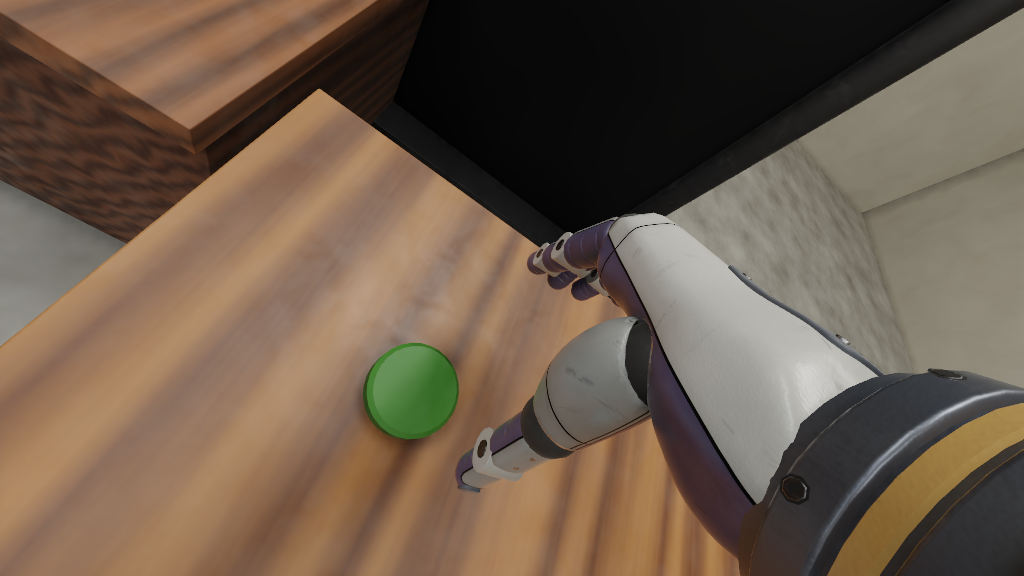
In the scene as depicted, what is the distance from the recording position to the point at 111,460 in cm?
16.5

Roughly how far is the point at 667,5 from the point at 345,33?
605 mm

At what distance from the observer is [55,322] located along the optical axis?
0.17 meters

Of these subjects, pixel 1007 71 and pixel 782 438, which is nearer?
pixel 782 438

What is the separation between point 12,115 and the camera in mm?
510

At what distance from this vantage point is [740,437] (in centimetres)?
6.5

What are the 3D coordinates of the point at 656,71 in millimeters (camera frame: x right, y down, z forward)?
(319, -478, 812)

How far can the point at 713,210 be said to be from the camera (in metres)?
2.42

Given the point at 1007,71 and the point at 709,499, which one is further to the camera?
the point at 1007,71

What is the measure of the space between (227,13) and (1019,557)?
2.030ft

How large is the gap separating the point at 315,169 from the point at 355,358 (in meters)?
0.14

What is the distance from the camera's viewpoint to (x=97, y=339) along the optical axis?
176 millimetres

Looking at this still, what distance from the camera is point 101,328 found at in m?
0.18

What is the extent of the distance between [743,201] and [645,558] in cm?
308.0

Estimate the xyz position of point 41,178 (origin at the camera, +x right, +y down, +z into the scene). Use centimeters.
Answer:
(-83.6, -19.4, 65.3)

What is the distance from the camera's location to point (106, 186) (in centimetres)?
59.7

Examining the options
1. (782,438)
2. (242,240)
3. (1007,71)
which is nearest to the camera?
(782,438)

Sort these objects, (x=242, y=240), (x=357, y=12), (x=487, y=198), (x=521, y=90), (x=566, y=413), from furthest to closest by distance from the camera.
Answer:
(x=487, y=198) → (x=521, y=90) → (x=357, y=12) → (x=242, y=240) → (x=566, y=413)

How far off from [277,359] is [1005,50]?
18.959ft

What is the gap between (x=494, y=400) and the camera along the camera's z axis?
0.27 m

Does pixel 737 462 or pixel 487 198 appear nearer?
pixel 737 462

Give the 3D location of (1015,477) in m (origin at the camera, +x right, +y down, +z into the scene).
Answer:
(0.056, 0.021, 0.041)

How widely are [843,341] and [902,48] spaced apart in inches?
36.45
